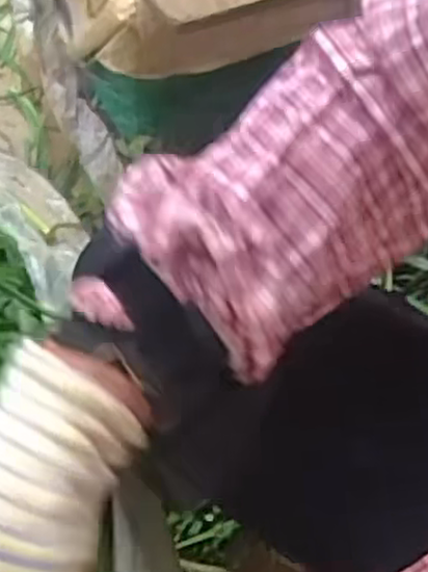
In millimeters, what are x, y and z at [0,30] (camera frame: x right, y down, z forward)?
(-305, -365, 1034)

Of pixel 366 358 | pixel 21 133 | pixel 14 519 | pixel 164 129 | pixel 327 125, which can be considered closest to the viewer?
pixel 14 519

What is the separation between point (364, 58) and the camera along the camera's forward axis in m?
0.309

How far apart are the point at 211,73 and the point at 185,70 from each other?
0.037 m

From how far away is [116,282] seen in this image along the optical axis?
0.298 m

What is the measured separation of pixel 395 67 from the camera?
29.7 cm

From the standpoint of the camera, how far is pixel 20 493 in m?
0.263

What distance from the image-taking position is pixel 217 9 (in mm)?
534

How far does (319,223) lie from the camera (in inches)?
12.04

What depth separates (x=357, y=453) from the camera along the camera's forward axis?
0.422 meters

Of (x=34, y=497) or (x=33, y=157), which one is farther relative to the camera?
(x=33, y=157)

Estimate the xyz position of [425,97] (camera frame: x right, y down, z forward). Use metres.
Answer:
(0.086, -0.077, 0.295)

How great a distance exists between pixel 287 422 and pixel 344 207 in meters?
0.153

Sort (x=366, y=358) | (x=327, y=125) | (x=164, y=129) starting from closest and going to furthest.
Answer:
(x=327, y=125) < (x=366, y=358) < (x=164, y=129)

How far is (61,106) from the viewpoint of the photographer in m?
0.824

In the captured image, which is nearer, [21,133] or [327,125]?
[327,125]

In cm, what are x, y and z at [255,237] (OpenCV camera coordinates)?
(1.6, -2.0, 29.2)

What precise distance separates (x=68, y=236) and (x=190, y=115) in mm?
185

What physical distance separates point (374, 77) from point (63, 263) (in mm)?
290

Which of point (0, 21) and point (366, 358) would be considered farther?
point (0, 21)

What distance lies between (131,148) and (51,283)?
0.200m

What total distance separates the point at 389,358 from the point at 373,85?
0.597ft

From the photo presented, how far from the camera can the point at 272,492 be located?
0.423m
